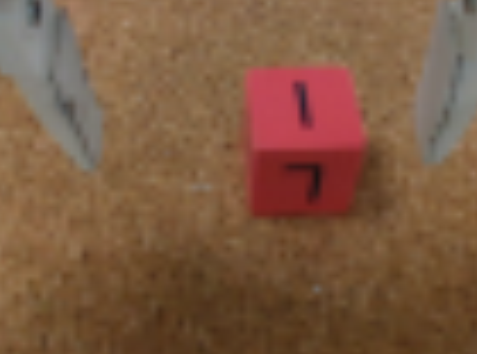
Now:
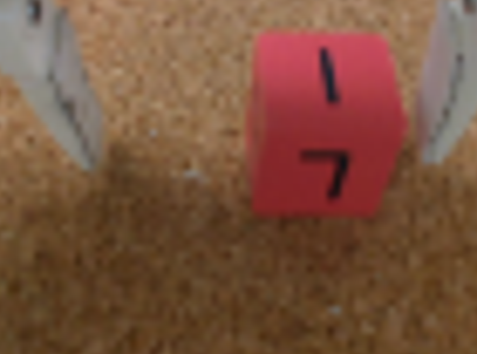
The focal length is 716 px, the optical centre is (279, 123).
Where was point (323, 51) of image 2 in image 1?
[298, 84]
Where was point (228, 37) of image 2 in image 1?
[224, 65]
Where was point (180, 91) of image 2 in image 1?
[186, 114]
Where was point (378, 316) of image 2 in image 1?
[350, 292]
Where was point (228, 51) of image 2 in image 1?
[225, 77]
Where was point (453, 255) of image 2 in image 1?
[410, 242]
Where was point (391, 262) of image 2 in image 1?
[361, 249]
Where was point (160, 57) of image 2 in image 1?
[168, 85]
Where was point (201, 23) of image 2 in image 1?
[201, 55]
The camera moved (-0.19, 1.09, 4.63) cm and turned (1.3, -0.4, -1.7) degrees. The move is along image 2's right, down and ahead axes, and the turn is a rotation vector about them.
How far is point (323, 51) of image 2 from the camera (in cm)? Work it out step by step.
In image 1: (298, 84)
Lens distortion: small
Without the rotation = (298, 84) rotated by (-1.3, 0.4, 1.7) degrees = (304, 101)
Disparity in y = 101 - 51 = 50 px
Pixels from centre = 101 - 123 = -22 px
Depth = (focal length * move down - pixels from centre * move ahead) / disparity = (716 * 1.09 - (-22) * 4.63) / 50 = (780.44 - (-101.86)) / 50 = 882.3 / 50 = 17.6 cm
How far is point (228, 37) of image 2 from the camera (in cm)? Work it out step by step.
In image 1: (224, 65)
Lens distortion: small
Without the rotation = (224, 65) rotated by (-1.3, 0.4, 1.7) degrees = (231, 80)
Disparity in y = 80 - 37 = 43 px
Pixels from centre = 80 - 123 = -43 px
Depth = (focal length * move down - pixels from centre * move ahead) / disparity = (716 * 1.09 - (-43) * 4.63) / 43 = (780.44 - (-199.09)) / 43 = 979.53 / 43 = 22.8 cm
